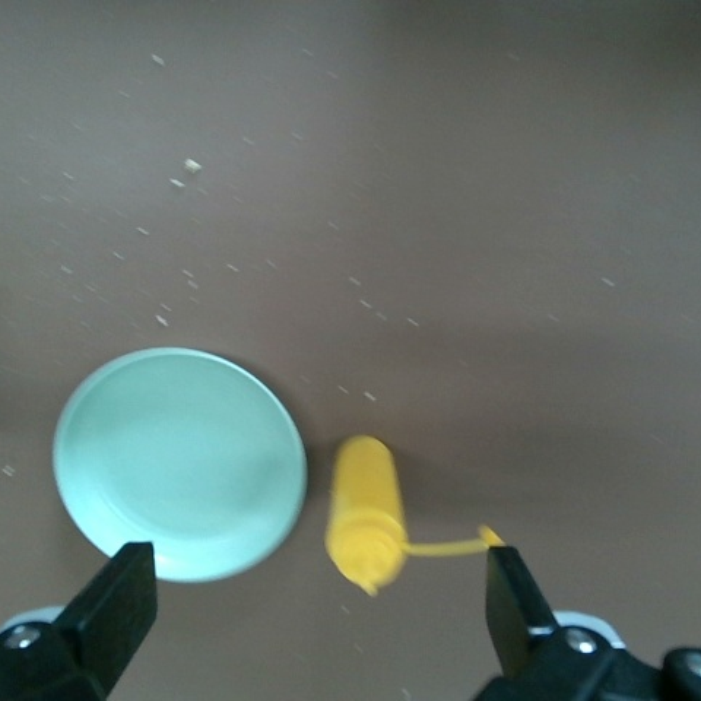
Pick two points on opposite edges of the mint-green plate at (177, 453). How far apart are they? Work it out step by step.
Actual size ≈ 20.2 cm
Edges: (63, 411), (296, 515)
Size in pixels = √((296 - 63)² + (515 - 411)²) = 255 px
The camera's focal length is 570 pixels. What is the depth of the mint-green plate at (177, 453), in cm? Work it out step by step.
Depth = focal length × actual size / size in pixels = 570 × 20.2 / 255 = 45.2 cm
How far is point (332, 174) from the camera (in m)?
0.434
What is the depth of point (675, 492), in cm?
50.0
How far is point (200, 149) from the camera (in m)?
0.427
